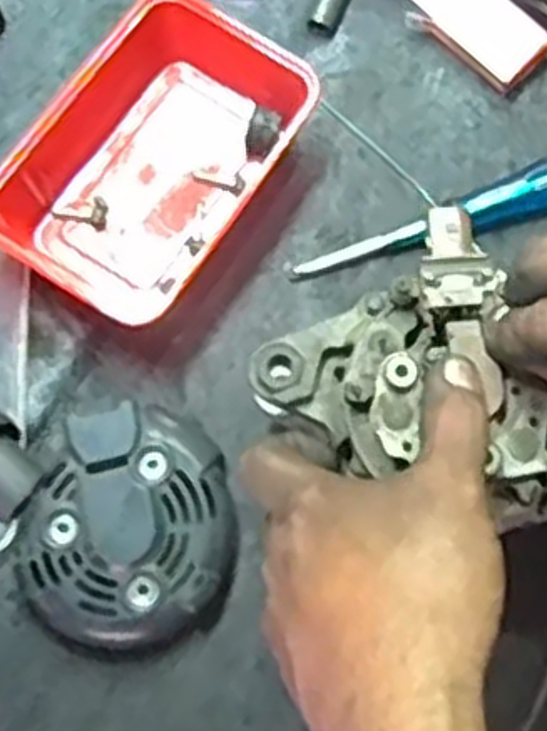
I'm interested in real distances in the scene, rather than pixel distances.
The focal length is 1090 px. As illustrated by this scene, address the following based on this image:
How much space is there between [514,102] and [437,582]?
0.344 m

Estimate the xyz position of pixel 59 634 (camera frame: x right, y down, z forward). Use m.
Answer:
(-0.102, 0.128, 0.576)

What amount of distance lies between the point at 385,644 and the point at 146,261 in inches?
11.72

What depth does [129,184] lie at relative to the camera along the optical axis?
0.624 meters

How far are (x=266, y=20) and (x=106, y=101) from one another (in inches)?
4.29

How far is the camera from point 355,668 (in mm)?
388

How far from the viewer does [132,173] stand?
62.5cm

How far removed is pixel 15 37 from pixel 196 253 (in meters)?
0.179

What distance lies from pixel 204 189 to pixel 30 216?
0.319ft

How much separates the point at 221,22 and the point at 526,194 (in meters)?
0.197

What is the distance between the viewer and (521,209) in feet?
1.984

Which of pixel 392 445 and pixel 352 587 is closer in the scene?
pixel 352 587

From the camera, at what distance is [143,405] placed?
0.593 meters

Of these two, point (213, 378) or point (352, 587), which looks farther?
point (213, 378)

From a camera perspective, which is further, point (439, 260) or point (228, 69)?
point (228, 69)

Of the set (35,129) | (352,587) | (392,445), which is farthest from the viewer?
(35,129)

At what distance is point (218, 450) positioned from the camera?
1.915 ft

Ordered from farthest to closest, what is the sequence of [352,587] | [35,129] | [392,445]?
[35,129]
[392,445]
[352,587]

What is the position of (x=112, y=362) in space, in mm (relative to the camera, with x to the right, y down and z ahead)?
(-86, -4, 612)

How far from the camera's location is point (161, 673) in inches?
22.77

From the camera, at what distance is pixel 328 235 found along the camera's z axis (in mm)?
618

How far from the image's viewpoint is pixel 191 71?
2.104ft

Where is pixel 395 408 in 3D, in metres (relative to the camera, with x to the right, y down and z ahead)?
(0.051, 0.017, 0.459)
